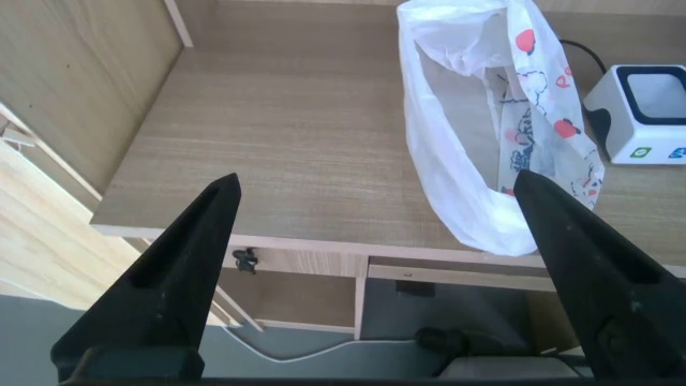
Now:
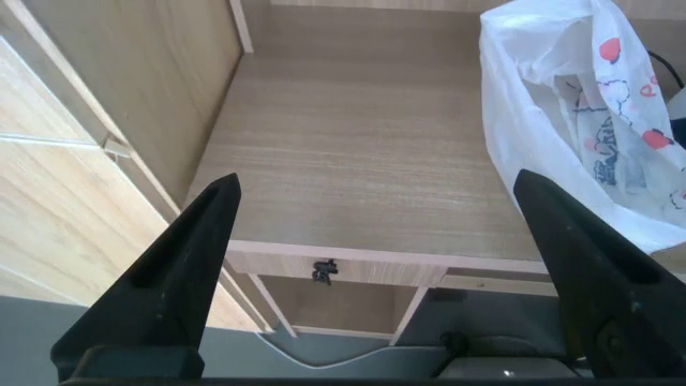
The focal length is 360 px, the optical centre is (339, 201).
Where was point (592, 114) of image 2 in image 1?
[515, 105]
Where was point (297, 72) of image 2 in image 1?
[234, 66]
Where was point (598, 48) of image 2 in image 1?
[514, 40]
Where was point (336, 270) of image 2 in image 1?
[255, 259]
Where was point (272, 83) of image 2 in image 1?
[208, 76]
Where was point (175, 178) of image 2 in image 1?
[97, 168]
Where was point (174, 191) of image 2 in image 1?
[96, 181]
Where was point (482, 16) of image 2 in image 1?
[399, 8]
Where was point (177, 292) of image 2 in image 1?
on the gripper
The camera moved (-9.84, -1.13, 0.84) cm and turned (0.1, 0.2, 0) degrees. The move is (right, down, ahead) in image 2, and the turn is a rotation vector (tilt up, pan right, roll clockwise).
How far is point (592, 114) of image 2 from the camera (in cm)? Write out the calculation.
Same point in image 1: (515, 105)
Lens distortion: small
Corrected for the turn = (515, 105) rotated by (-0.1, -0.2, 0) degrees = (513, 106)
Parallax in x = 513 - 592 = -79 px
Pixels from centre = 513 - 339 = 174 px
Depth = (focal length · move right - pixels from centre · move ahead) / parallax = (360 · (-9.84) - 174 · 0.84) / (-79) = (-3542.4 - 146.16) / (-79) = -3688.56 / (-79) = 46.7 cm
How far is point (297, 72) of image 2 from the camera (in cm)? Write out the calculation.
Same point in image 1: (234, 66)
Lens distortion: small
Corrected for the turn = (234, 66) rotated by (-0.1, -0.2, 0) degrees = (233, 67)
Parallax in x = 233 - 297 = -64 px
Pixels from centre = 233 - 339 = -106 px
Depth = (focal length · move right - pixels from centre · move ahead) / parallax = (360 · (-9.84) - (-106) · 0.84) / (-64) = (-3542.4 - (-89.04)) / (-64) = -3453.36 / (-64) = 54.0 cm
